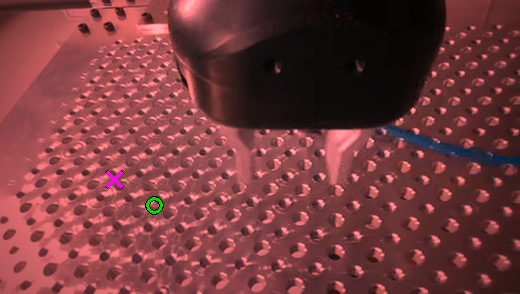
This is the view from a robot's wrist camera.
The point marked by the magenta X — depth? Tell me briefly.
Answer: Looks like 0.254 m.
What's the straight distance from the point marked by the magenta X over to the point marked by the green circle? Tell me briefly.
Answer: Somewhere around 0.039 m.
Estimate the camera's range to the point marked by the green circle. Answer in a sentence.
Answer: It's roughly 0.236 m from the lens.
